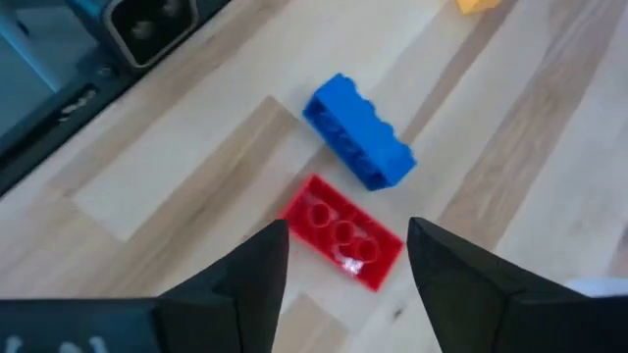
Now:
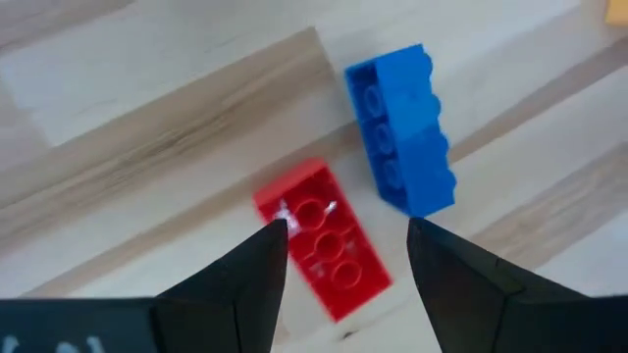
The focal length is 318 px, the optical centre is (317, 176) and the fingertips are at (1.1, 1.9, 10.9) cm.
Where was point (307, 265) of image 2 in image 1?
[332, 251]
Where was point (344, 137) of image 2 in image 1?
[323, 159]
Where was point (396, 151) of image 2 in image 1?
[362, 149]
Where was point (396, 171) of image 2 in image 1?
[368, 162]
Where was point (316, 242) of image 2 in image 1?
[333, 232]
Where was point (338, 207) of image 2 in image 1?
[338, 202]
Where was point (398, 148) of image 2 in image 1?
[362, 146]
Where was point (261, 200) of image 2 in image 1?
[282, 216]
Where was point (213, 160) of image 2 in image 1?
[237, 207]
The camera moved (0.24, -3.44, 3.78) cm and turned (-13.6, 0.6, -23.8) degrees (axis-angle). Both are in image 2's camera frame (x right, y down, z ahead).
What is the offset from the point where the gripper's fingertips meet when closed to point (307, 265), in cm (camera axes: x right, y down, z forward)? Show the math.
Same point in image 1: (332, 251)
Lens distortion: small
With the camera's turn undone = (332, 251) rotated by (13.6, -0.6, 23.8) degrees = (313, 175)
Disparity in y = 175 − 265 = -90 px
Pixels from centre = 175 − 176 = -1 px
Depth = (focal length × move down − pixels from centre × move ahead) ÷ disparity = (318 × (-3.44) − (-1) × 3.78) ÷ (-90) = (-1093.92 − (-3.78)) ÷ (-90) = -1090.14 ÷ (-90) = 12.1 cm
Right of the camera = (x − centre x) × depth ÷ focal length = (307 − 317) × 12.1 ÷ 318 = -0.4 cm
Down from the camera = (y − centre y) × depth ÷ focal length = (265 − 176) × 12.1 ÷ 318 = 3.4 cm
Offset = (right, down, depth) − fingertips = (-0.4, 3.4, 12.1) − (1.1, 1.9, 10.9) = (-1.5, 1.5, 1.2) cm
Between the fingers? no
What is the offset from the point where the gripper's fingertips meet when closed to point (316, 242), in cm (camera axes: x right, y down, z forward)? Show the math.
Same point in image 1: (333, 232)
Lens distortion: small
With the camera's turn undone = (333, 232) rotated by (13.6, -0.6, 23.8) degrees = (321, 159)
Disparity in y = 159 − 242 = -83 px
Pixels from centre = 159 − 176 = -17 px
Depth = (focal length × move down − pixels from centre × move ahead) ÷ disparity = (318 × (-3.44) − (-17) × 3.78) ÷ (-83) = (-1093.92 − (-64.26)) ÷ (-83) = -1029.66 ÷ (-83) = 12.4 cm
Right of the camera = (x − centre x) × depth ÷ focal length = (316 − 317) × 12.4 ÷ 318 = 0.0 cm
Down from the camera = (y − centre y) × depth ÷ focal length = (242 − 176) × 12.4 ÷ 318 = 2.6 cm
Offset = (right, down, depth) − fingertips = (0.0, 2.6, 12.4) − (1.1, 1.9, 10.9) = (-1.1, 0.7, 1.5) cm
Between the fingers? maybe
